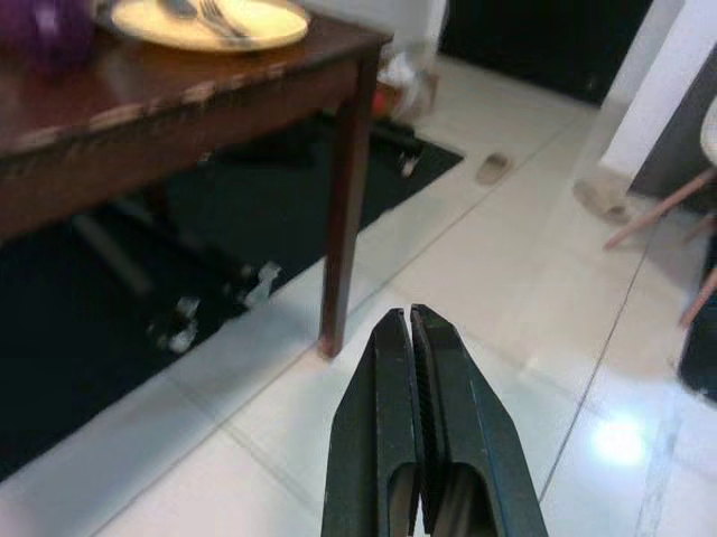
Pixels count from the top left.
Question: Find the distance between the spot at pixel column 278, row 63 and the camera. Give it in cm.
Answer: Approx. 45.1 cm

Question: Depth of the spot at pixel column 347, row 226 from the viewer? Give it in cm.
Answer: Approx. 75.6 cm

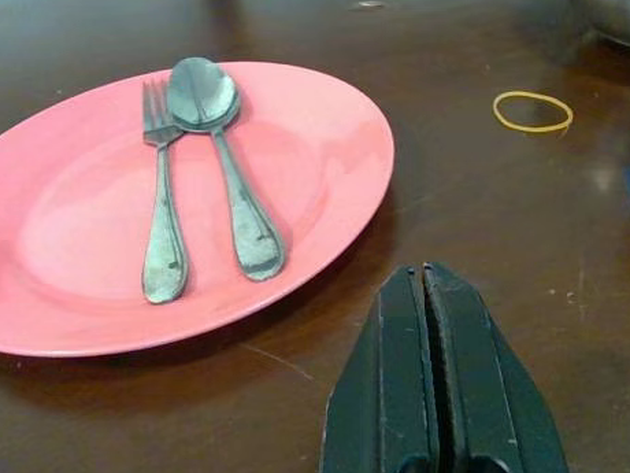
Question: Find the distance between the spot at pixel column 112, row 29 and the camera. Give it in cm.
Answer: Approx. 47.4 cm

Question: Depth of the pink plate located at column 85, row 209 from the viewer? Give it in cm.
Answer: Approx. 27.4 cm

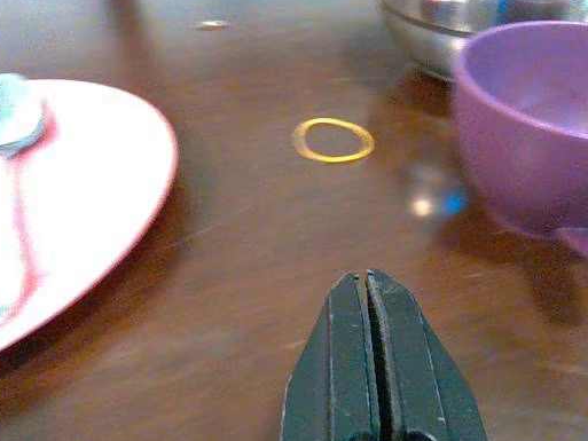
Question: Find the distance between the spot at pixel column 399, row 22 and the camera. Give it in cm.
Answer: Approx. 28.3 cm

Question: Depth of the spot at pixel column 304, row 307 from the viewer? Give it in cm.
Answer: Approx. 18.3 cm

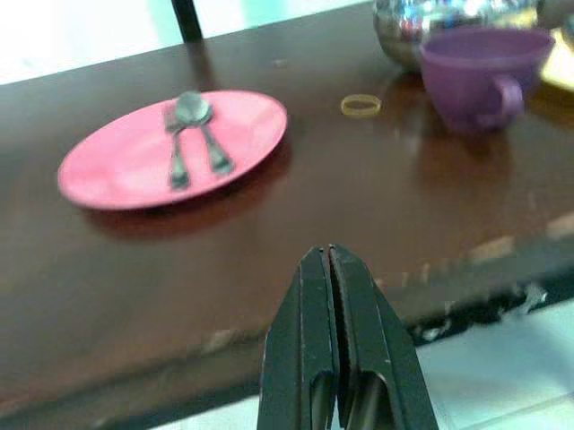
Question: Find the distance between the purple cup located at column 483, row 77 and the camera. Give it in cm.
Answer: Approx. 28.4 cm

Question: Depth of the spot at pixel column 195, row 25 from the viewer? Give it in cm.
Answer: Approx. 85.2 cm

